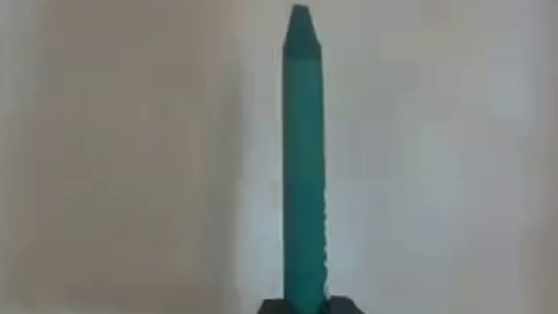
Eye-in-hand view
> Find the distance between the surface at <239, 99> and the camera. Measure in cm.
14.1
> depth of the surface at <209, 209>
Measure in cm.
13.4
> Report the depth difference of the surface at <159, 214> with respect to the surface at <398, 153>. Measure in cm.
-2.1
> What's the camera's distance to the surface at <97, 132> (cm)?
12.9
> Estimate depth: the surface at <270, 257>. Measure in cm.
13.6
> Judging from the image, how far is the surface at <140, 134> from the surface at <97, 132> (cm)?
0.9
